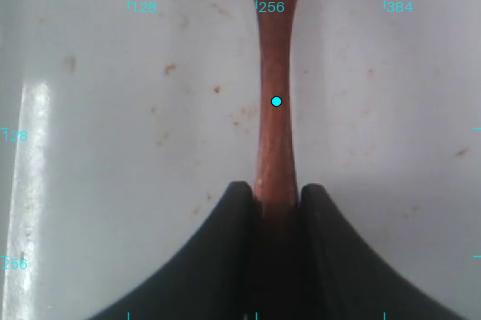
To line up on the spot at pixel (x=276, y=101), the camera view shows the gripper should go up.
